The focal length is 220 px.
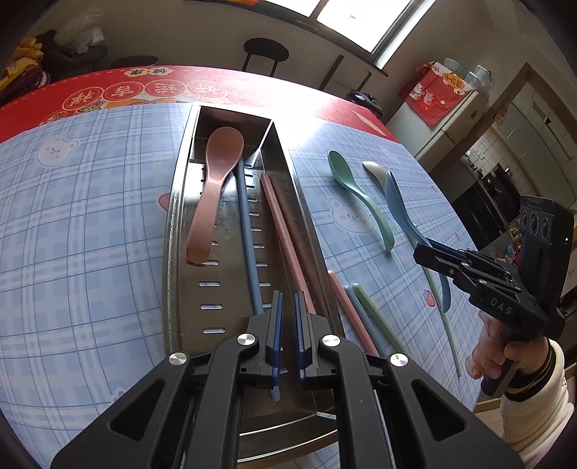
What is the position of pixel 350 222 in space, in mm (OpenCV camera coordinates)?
(73, -21, 245)

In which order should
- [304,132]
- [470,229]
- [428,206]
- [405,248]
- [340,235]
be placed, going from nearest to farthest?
[340,235] → [405,248] → [304,132] → [428,206] → [470,229]

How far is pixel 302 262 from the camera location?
0.150 meters

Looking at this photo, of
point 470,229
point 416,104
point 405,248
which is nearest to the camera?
point 405,248

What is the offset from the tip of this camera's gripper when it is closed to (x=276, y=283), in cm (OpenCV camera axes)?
(-0.8, -0.3, 3.2)

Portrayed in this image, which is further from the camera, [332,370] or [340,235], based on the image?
[340,235]

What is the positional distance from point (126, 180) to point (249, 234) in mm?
121

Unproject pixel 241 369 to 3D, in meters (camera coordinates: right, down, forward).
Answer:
(-0.016, 0.046, 0.068)

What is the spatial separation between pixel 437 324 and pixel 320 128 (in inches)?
14.37

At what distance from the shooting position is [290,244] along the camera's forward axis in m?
0.162

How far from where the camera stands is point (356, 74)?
4.077 feet

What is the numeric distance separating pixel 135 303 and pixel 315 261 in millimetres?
120

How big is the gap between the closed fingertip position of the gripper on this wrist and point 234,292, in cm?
3.9

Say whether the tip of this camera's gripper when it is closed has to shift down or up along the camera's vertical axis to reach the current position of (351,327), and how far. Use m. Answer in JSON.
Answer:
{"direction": "down", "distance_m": 0.038}

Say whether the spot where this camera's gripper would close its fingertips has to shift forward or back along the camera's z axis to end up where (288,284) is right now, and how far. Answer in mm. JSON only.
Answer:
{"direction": "forward", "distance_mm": 33}

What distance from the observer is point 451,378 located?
18.4 centimetres

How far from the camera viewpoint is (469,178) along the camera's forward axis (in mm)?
2453

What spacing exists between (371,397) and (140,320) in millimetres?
129

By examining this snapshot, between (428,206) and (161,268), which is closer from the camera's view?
(161,268)

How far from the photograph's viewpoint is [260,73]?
0.980 m

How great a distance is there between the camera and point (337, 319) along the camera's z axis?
121 millimetres

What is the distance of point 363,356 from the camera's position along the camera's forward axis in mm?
71

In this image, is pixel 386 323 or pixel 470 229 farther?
pixel 470 229

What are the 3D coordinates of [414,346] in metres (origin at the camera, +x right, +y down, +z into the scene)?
(0.136, 0.113, 0.188)

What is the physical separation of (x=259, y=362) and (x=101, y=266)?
124mm

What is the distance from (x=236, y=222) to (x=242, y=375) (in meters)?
0.130

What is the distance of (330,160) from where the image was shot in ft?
0.877
